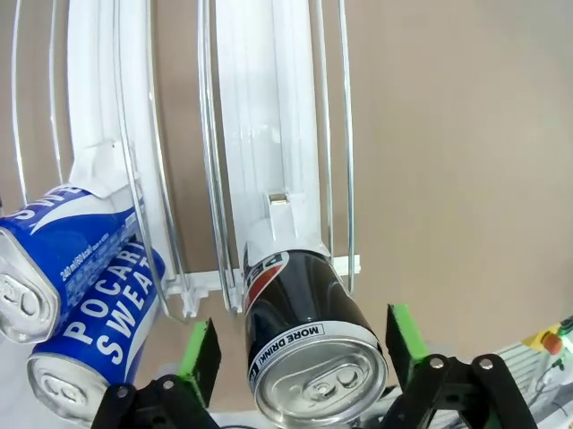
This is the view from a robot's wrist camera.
Looking through the camera, the black can seen at (300,330) is about 11 centimeters away.
The z-distance from the camera to the dispenser seen at (269,116) is 22 centimeters.
The camera depth at the point at (354,95) is 23 centimeters.
The range from the camera to the point at (59,273) is 10 centimeters.
The distance from the camera to the point at (95,40) is 18 centimeters.
From the lens, the point at (45,83) is about 19 centimeters away.
Looking through the camera, the point at (276,136) is about 22 centimeters away.
Along the camera's viewing axis, the point at (88,284) is 13 centimeters out.
